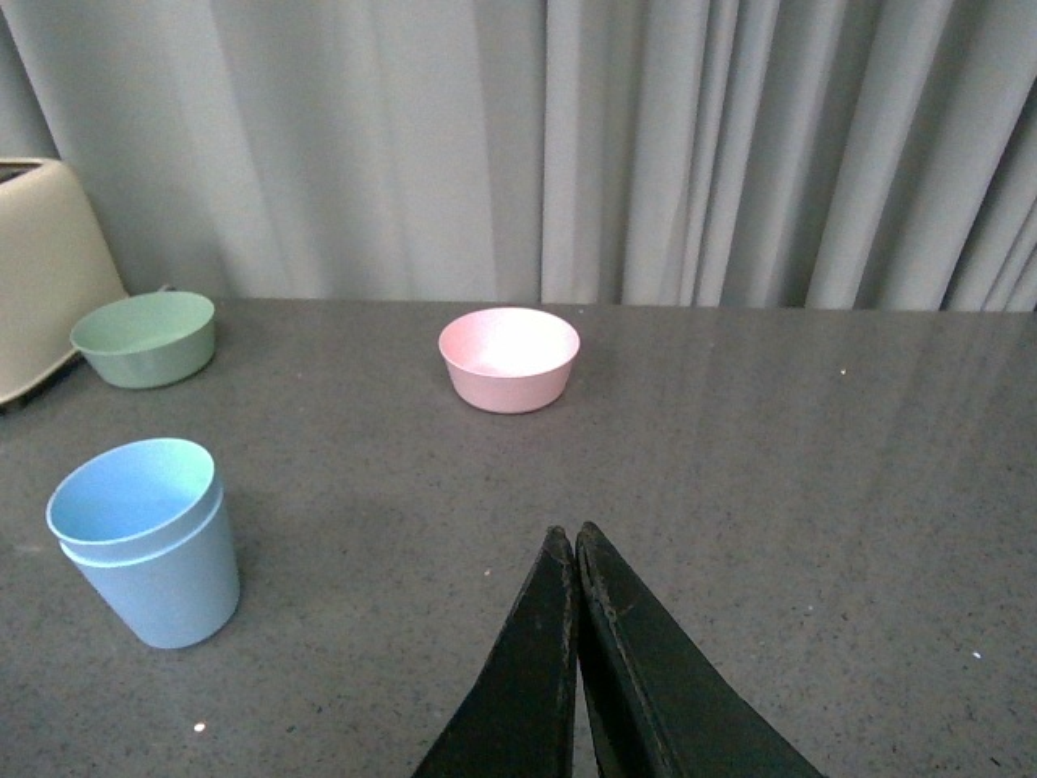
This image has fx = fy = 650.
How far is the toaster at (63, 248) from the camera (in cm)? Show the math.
Actual size ~ 19.2 cm
Endpoints: (63, 164), (63, 363)
Size in pixels = 363 - 164 = 199 px
Depth = focal length * actual size / size in pixels = 650 * 19.2 / 199 = 62.7 cm
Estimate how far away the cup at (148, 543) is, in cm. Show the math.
Actual size ~ 11.2 cm
Endpoints: (116, 447), (182, 646)
Size in pixels = sqrt((182 - 116)**2 + (646 - 447)**2) = 210 px
Depth = focal length * actual size / size in pixels = 650 * 11.2 / 210 = 34.7 cm
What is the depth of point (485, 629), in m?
0.361
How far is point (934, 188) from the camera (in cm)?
63.6
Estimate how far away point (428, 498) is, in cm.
45.1
